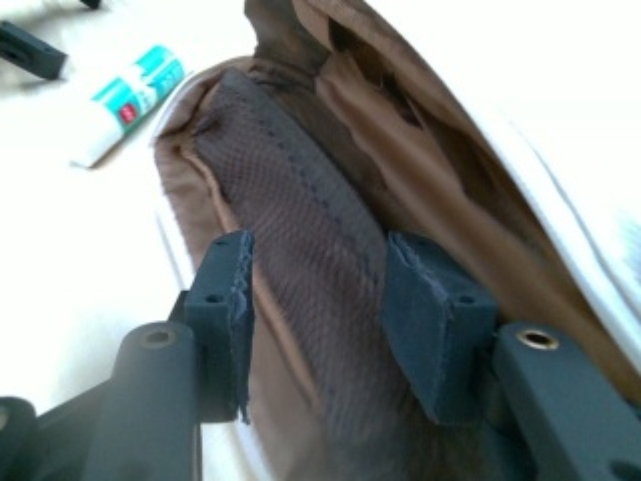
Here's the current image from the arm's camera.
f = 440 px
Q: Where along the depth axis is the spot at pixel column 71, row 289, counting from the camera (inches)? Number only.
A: 7.3
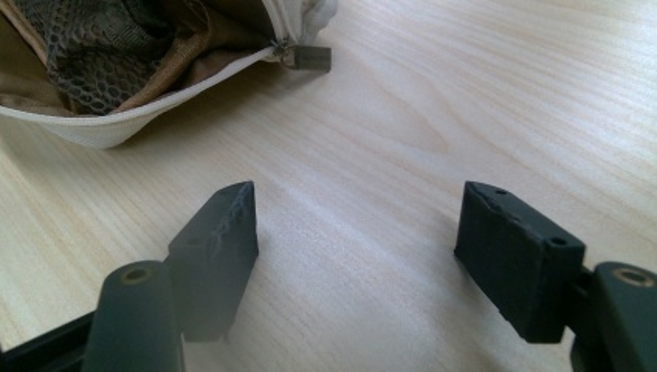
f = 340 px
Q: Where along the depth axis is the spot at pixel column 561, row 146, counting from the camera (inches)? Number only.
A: 5.2
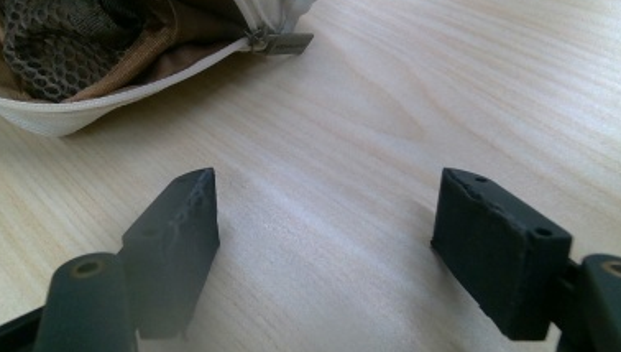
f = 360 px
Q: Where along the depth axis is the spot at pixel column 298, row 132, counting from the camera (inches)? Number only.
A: 5.2
